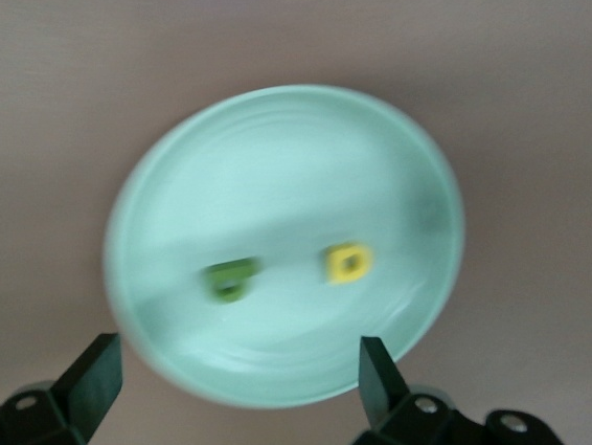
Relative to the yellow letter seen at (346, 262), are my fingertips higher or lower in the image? Lower
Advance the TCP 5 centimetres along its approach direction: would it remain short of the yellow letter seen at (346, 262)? Yes
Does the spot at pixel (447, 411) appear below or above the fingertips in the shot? Below
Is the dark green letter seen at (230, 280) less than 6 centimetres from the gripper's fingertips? No
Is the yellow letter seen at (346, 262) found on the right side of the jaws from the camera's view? Yes
